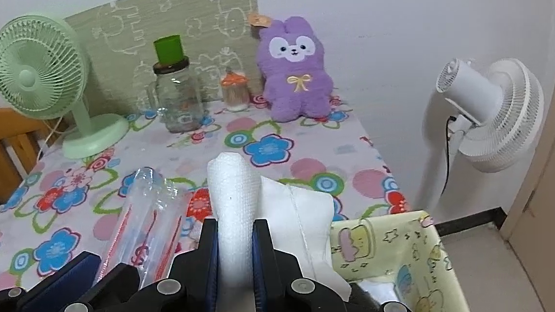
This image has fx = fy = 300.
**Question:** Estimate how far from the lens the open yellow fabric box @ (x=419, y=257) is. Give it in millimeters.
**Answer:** about 199 millimeters

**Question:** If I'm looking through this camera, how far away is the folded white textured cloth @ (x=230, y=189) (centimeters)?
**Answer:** about 11.7 centimeters

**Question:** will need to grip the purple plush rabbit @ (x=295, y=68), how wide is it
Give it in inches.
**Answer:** about 5.0 inches

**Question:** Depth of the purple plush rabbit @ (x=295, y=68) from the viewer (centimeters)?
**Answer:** about 53.1 centimeters

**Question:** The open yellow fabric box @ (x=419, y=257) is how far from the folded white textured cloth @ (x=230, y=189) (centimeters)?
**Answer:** about 18.7 centimeters

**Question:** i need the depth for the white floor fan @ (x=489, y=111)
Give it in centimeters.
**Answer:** about 47.3 centimeters

